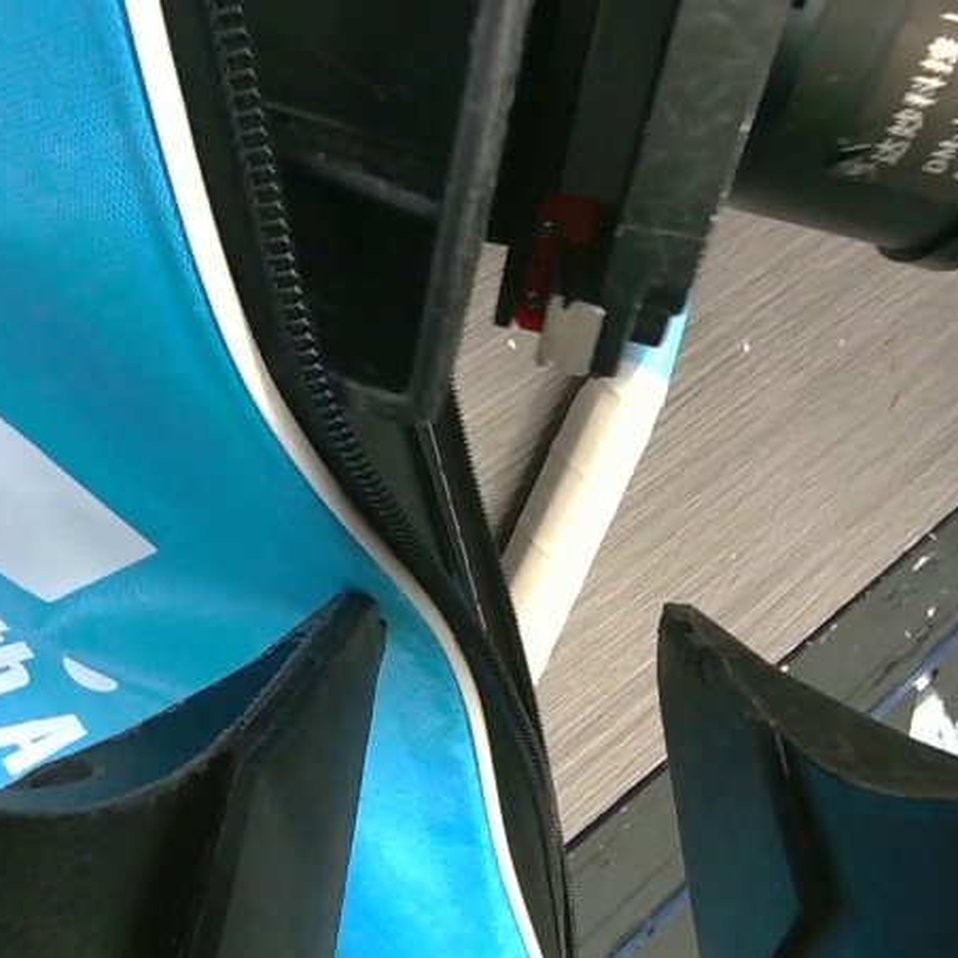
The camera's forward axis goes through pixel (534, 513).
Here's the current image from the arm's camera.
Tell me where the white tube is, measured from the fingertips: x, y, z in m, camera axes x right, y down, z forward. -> (0.022, -0.036, 0.099)
